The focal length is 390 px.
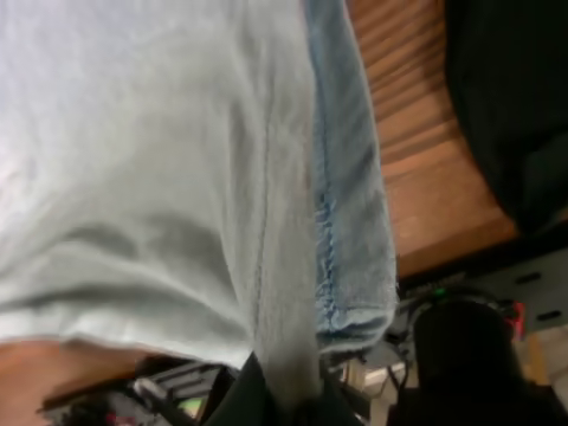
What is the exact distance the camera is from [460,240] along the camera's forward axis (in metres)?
0.274

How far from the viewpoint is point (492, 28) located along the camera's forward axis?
0.190m

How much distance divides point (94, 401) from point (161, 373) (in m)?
0.131

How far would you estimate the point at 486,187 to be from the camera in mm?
247

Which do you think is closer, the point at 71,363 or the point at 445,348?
the point at 445,348

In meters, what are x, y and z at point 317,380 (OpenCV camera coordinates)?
(0.006, 0.029, 0.067)

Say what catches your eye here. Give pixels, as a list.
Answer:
- hem [340, 213]

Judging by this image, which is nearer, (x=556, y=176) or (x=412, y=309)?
(x=556, y=176)

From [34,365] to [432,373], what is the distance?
1.769ft

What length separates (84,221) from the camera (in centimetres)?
31.9

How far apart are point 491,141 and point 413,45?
0.072 meters

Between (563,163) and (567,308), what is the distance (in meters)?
0.102

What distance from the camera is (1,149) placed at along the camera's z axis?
0.301 meters

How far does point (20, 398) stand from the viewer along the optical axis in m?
0.613

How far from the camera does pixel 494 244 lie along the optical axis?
271 millimetres

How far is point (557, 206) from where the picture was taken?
0.724ft

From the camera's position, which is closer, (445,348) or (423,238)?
(445,348)

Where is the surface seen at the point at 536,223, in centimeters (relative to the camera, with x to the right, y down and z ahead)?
(15.2, 0.6, 23.0)
